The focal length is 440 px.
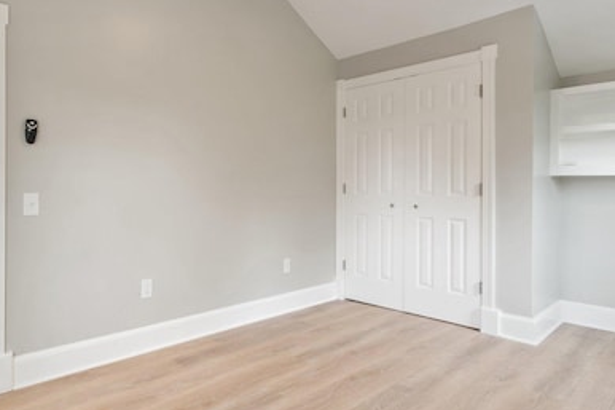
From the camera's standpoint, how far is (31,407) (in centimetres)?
225

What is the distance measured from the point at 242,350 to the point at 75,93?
2147 millimetres

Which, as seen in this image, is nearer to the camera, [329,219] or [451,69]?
[451,69]

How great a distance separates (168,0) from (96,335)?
247 cm

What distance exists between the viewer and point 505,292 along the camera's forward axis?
12.5 ft

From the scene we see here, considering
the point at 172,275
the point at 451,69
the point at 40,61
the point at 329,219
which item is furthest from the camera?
the point at 329,219

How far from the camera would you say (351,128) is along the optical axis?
4667 mm

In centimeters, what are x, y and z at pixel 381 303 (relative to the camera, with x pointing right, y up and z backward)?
(69, -96, -453)

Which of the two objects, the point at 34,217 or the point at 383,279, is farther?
the point at 383,279

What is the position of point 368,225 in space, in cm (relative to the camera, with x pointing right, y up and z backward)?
(58, -20, -459)

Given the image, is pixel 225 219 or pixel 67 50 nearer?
pixel 67 50

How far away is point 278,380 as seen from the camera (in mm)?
2808

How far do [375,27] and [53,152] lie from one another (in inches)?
120

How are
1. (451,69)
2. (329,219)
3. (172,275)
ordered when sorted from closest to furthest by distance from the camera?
(172,275) → (451,69) → (329,219)

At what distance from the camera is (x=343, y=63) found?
4.71m

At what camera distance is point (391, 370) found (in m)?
3.06

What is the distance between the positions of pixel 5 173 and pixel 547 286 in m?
4.15

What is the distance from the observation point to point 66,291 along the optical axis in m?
2.65

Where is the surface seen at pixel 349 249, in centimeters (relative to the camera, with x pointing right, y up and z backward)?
(40, -46, -474)

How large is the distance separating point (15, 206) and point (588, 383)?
144 inches

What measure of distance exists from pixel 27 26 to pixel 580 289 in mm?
4817

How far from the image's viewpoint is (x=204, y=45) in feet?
11.2

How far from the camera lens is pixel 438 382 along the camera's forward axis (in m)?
2.93
